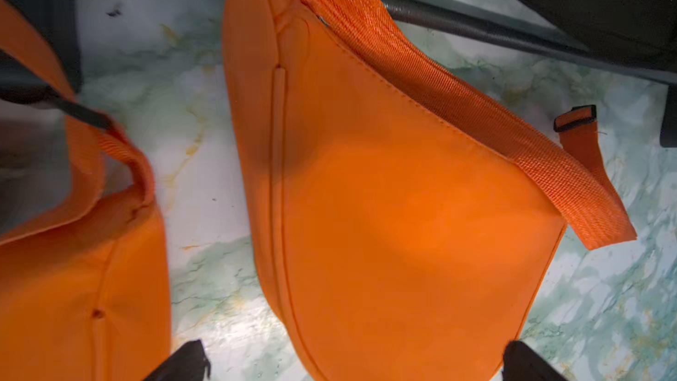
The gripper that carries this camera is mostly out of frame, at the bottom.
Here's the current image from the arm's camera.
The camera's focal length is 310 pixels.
Query: Should you shift left or right to be lined up with the orange bag at (414, 201)?
Result: Right
Query: How far does the arm still need to advance before the fingertips are even with the small black buckle at (586, 120), in m?
Result: Approximately 0.195 meters
Query: Looking down the gripper's axis, how far ahead of the tips is the orange bag at (414, 201), in m?
Result: Approximately 0.082 meters
Query: So is the small black buckle at (586, 120) left of the fingers, or right of them?
Result: Right
